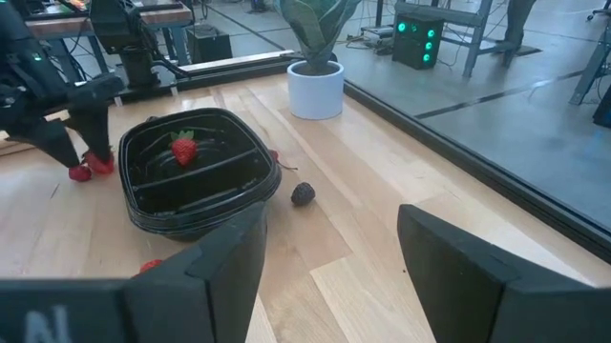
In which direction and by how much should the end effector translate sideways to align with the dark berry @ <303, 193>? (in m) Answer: left by 0.012
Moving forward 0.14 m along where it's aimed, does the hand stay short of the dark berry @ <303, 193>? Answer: yes
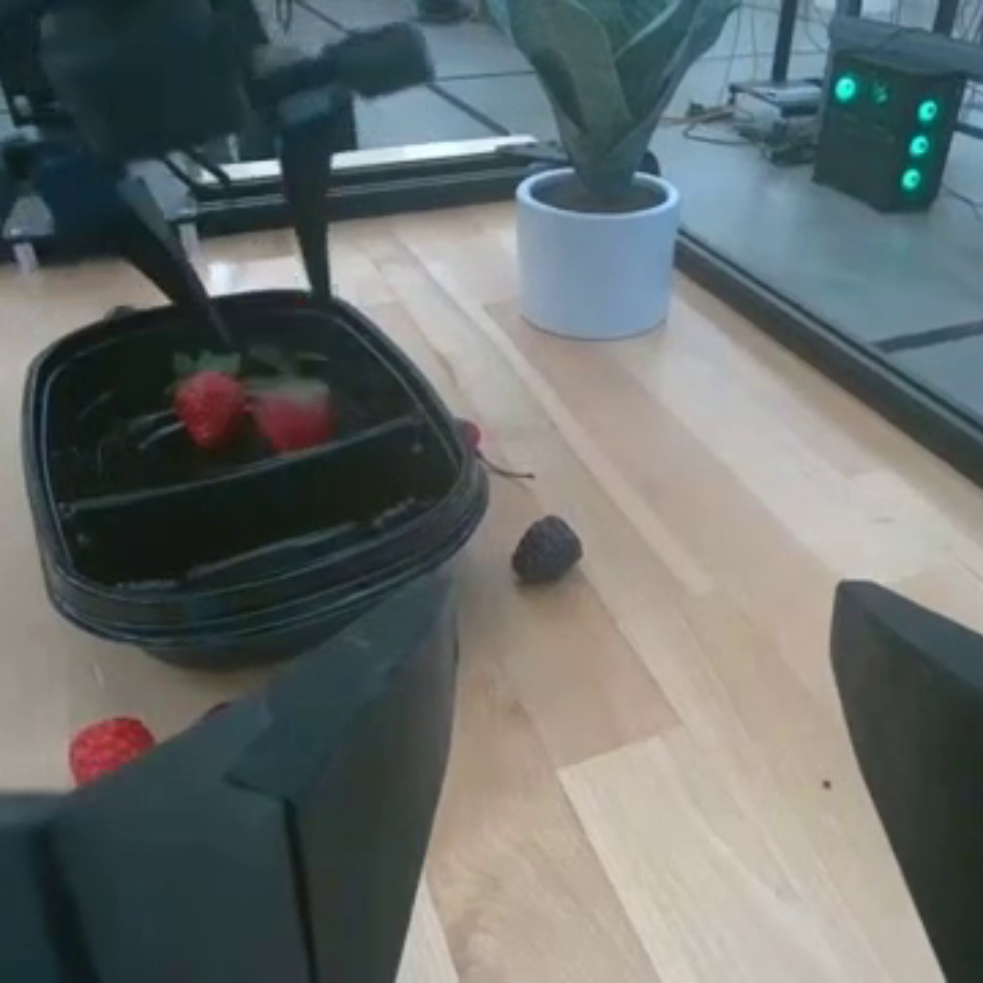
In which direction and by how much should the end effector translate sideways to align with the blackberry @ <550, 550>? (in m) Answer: left by 0.012
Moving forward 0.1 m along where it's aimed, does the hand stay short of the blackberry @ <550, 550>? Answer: yes
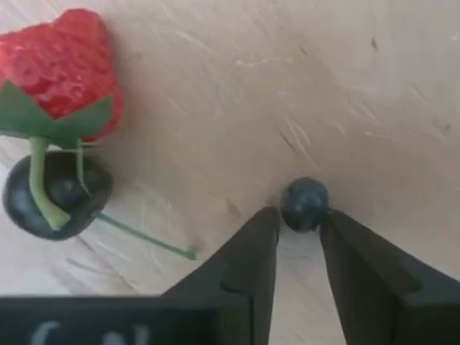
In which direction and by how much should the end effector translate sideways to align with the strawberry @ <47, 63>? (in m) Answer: left by 0.062
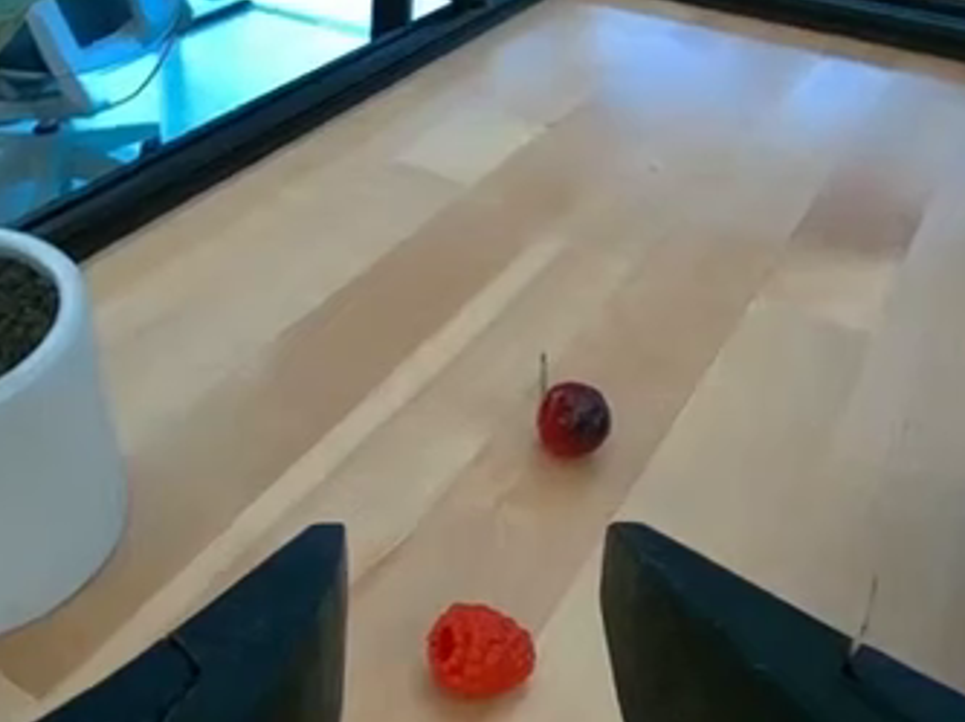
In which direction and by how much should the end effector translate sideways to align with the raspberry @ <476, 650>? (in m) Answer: right by 0.013
